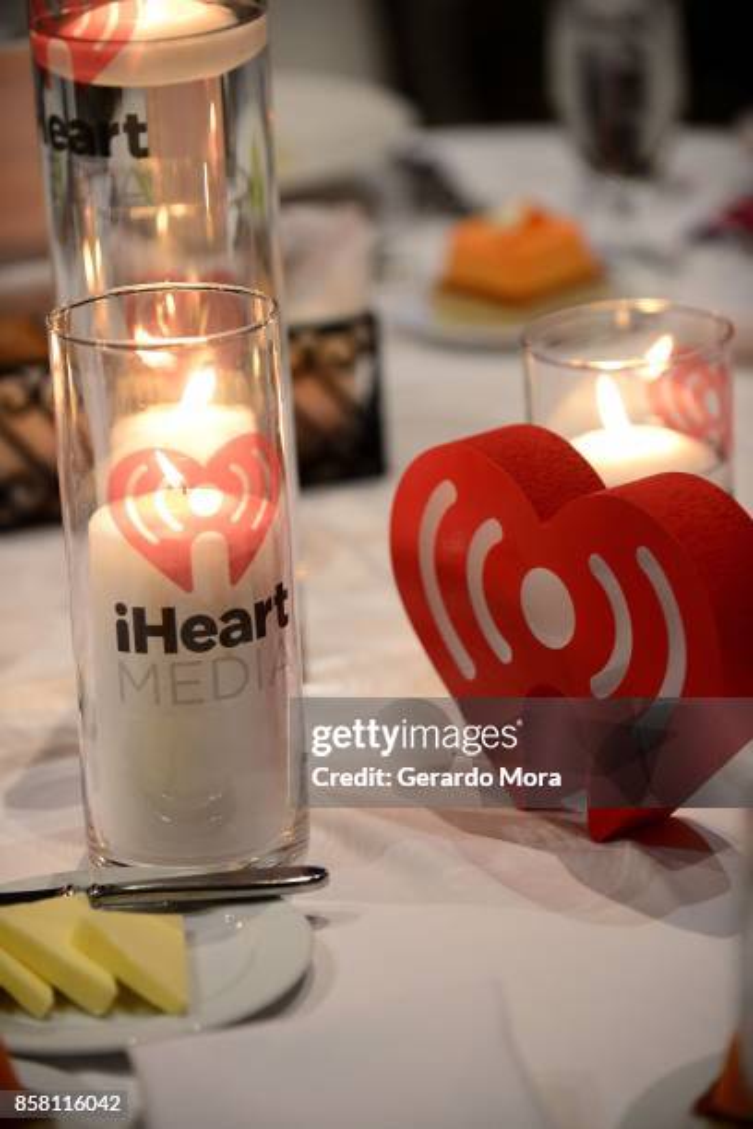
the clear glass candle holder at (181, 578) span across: 89 millimeters
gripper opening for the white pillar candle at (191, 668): 79 millimeters
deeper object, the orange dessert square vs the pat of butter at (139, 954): the orange dessert square
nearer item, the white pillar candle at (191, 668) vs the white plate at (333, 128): the white pillar candle
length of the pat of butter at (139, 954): 47 millimeters
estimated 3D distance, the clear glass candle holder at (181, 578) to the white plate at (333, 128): 982 millimeters
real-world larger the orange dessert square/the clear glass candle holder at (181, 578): the clear glass candle holder
